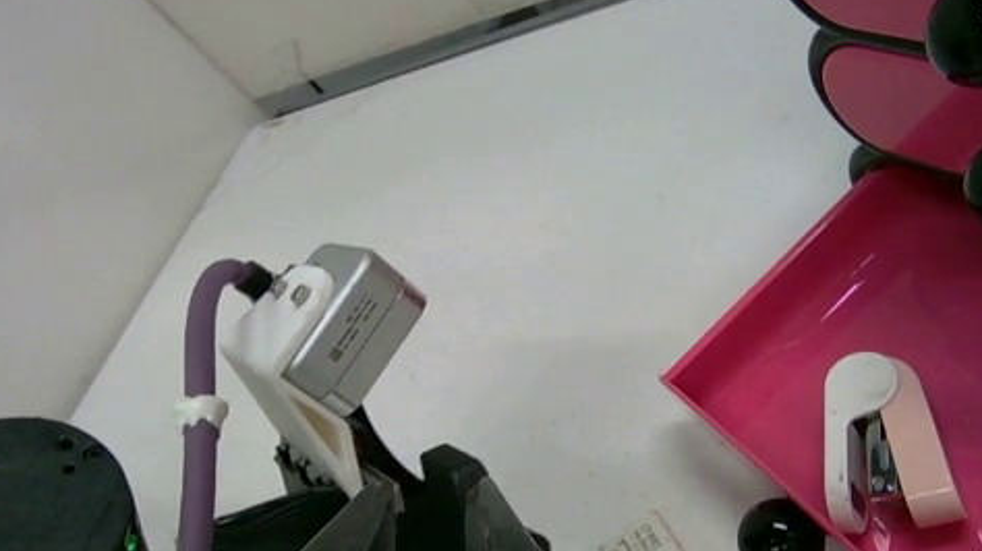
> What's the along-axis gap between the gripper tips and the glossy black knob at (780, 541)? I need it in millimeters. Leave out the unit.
61
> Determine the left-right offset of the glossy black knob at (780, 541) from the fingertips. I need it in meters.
0.117 to the right
